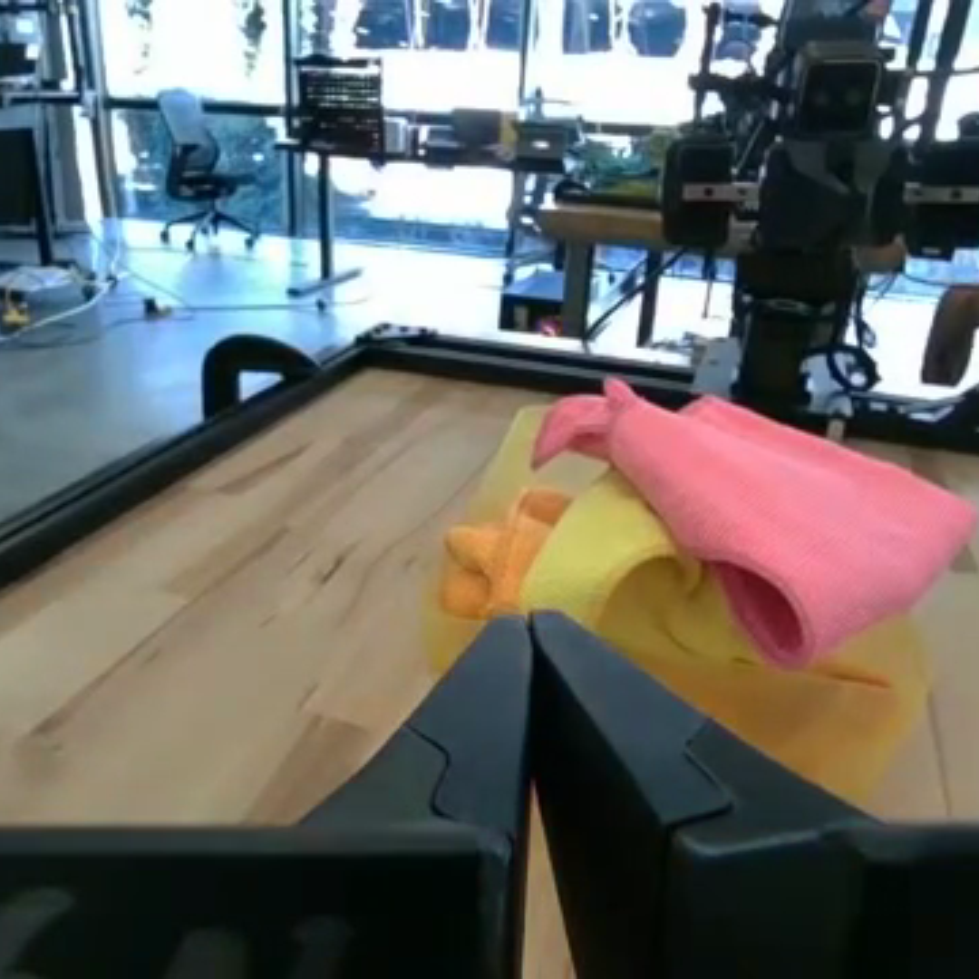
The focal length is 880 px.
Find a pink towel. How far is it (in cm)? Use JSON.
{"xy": [828, 539], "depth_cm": 28.8}
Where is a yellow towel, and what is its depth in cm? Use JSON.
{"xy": [828, 719], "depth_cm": 31.1}
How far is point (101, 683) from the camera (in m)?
0.387
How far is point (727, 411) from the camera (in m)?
0.403
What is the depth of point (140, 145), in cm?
488.5
